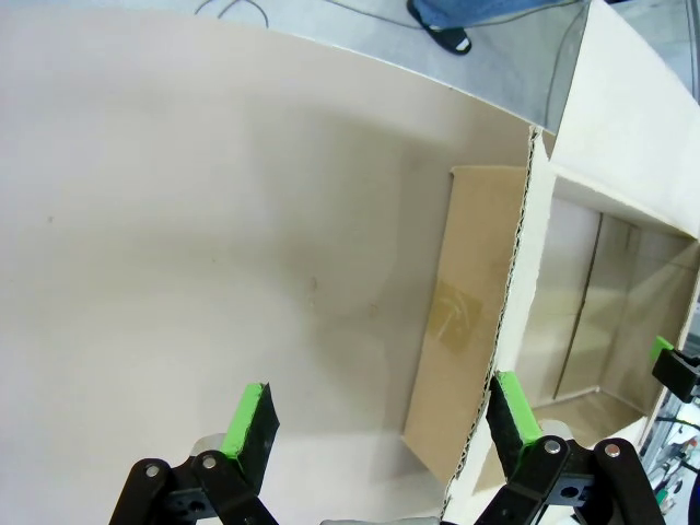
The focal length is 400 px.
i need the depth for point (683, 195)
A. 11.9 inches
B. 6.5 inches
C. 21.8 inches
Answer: A
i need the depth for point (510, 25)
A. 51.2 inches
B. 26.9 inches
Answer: A
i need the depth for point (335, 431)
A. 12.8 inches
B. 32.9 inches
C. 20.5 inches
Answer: A
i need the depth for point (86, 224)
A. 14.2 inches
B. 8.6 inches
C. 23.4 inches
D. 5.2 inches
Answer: B
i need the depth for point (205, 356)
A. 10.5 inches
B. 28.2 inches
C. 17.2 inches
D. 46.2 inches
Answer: A
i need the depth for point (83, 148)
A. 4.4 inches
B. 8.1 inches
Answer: B
